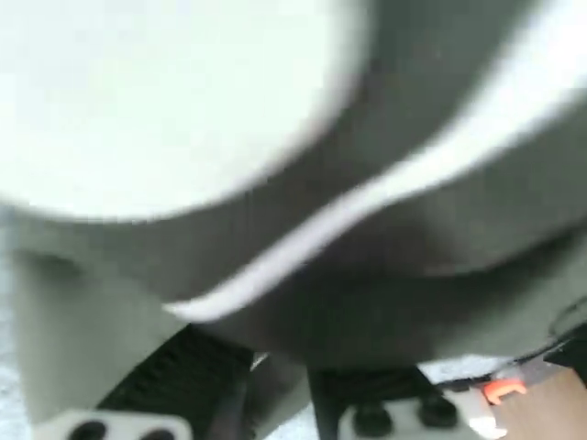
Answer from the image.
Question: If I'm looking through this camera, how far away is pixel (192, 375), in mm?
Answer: 89

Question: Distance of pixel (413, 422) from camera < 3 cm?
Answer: No

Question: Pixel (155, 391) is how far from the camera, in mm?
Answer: 84

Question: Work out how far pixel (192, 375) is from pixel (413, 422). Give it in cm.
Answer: 4.5

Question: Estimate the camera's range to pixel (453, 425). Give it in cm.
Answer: 7.4

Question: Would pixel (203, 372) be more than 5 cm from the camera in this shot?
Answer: Yes

